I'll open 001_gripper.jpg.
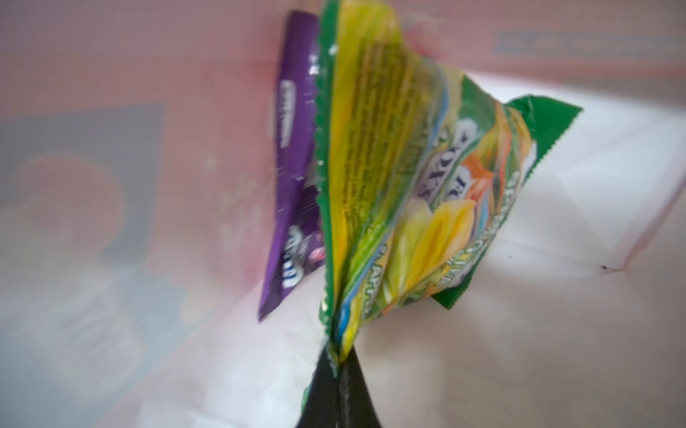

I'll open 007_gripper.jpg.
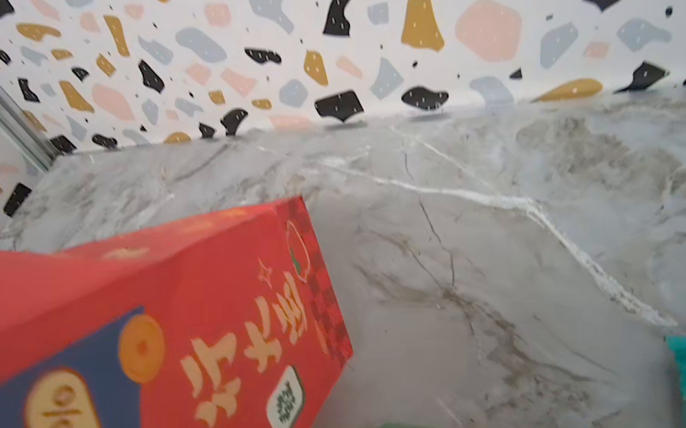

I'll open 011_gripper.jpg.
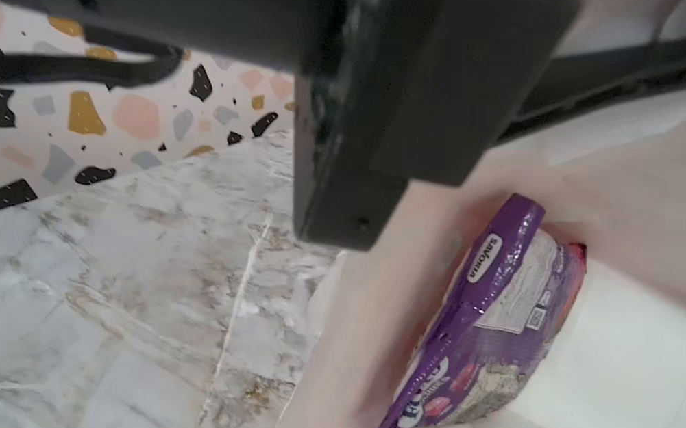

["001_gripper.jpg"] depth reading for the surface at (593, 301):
0.16 metres
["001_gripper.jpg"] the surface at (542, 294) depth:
0.17 metres
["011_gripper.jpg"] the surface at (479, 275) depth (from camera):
0.22 metres
